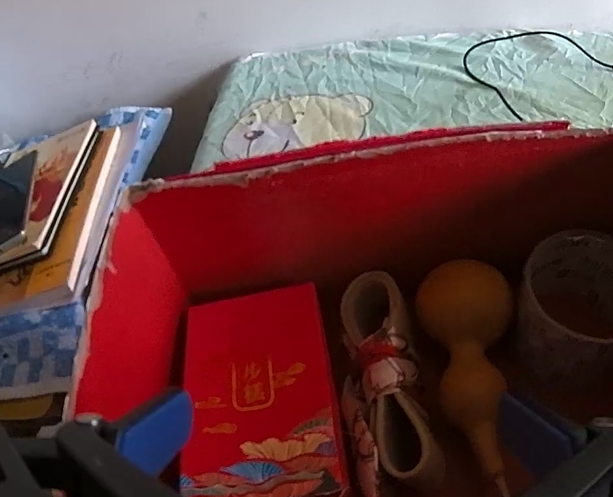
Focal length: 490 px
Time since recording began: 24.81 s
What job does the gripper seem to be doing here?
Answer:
Handling items in a box
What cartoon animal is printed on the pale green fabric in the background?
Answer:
The fabric has a cartoon bear printed on it.
Please report the distance between the lens and the red packet at x=262, y=396. (in m)
Answer:
The camera is 0.248 m from the red packet at x=262, y=396.
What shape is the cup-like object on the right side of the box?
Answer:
Round, like an open cylinder
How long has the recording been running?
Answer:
24.81 s
